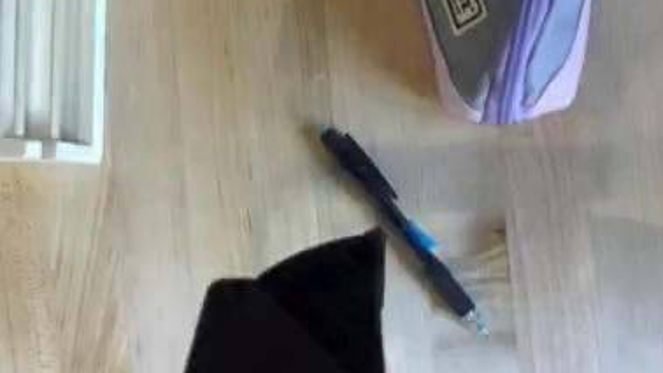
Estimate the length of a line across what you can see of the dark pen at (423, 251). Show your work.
Actual size ≈ 14.6 cm
Edge pixels: (327, 127), (487, 333)
Size in pixels = √((487 - 327)² + (333 - 127)²) = 261 px
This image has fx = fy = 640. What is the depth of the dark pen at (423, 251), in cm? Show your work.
Depth = focal length · actual size / size in pixels = 640 · 14.6 / 261 = 35.8 cm
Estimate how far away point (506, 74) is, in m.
0.29
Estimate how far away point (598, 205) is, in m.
0.35
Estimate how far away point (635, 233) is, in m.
0.34
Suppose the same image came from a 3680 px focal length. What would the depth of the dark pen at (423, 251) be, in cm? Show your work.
Depth = focal length · actual size / size in pixels = 3680 · 14.6 / 261 = 205.9 cm
